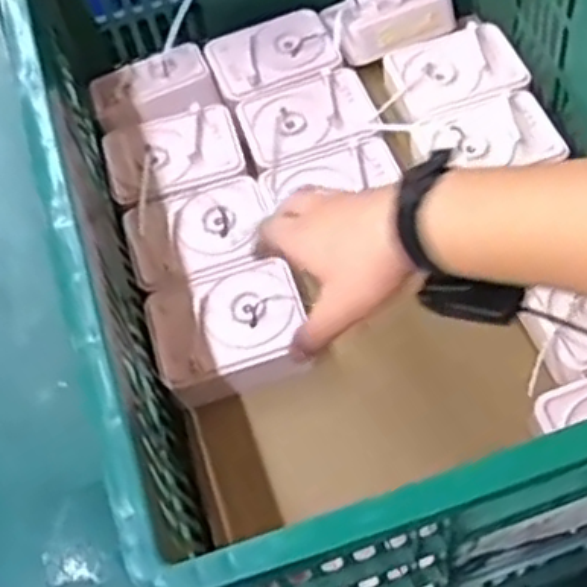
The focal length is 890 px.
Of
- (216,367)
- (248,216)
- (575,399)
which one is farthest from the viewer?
(248,216)

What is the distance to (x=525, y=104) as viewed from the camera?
0.81 metres

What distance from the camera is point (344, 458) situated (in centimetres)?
74.1

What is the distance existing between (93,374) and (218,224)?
11.38 inches

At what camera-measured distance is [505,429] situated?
31.64 inches

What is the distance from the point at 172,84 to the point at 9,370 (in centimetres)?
38.1

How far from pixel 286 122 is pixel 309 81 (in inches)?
2.10

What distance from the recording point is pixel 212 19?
3.087ft

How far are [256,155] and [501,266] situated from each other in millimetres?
401

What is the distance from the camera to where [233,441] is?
71.7 centimetres

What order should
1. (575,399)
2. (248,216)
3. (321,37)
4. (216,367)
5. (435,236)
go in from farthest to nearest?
(321,37), (248,216), (216,367), (575,399), (435,236)

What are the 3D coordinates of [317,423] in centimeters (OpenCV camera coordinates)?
(2.0, 10.7, 73.8)

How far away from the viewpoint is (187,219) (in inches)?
31.49

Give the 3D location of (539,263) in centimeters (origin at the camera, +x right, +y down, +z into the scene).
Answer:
(13.1, -1.6, 46.8)

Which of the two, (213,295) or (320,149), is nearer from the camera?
(213,295)

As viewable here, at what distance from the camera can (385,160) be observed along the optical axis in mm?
803

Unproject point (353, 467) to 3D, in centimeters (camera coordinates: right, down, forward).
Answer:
(5.0, 14.4, 74.2)

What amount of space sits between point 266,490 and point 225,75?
16.68 inches

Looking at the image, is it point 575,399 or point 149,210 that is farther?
point 149,210

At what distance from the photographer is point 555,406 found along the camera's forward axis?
0.66m

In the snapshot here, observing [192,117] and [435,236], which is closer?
[435,236]

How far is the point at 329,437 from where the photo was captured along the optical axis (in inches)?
29.12

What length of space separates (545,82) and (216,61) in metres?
0.33
